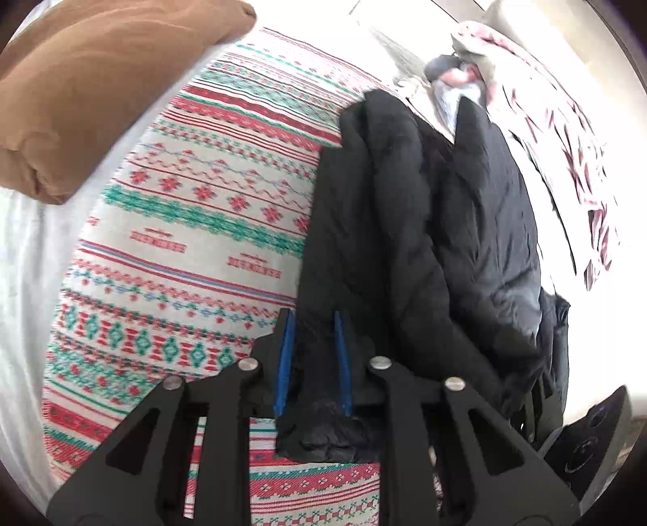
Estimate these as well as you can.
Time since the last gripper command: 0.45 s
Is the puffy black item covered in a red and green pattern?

No, it is plain black.

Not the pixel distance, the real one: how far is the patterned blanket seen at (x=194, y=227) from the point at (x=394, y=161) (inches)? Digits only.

6.0

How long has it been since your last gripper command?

It has been 0.45 s since the last gripper command.

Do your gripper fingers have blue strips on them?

Yes, there is a blue strip on each finger.

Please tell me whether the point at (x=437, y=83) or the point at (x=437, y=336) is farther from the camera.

point at (x=437, y=83)

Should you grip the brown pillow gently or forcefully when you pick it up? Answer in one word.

Gently

